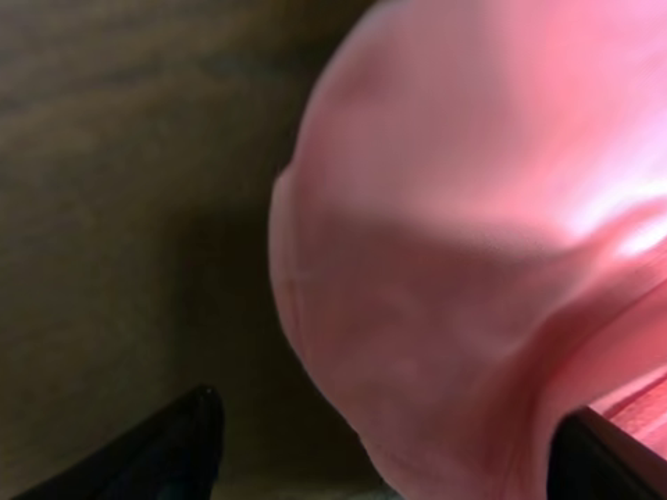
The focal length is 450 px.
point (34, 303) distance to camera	127 millimetres
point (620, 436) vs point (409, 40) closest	Point (620, 436)
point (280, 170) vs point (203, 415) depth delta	33 millimetres
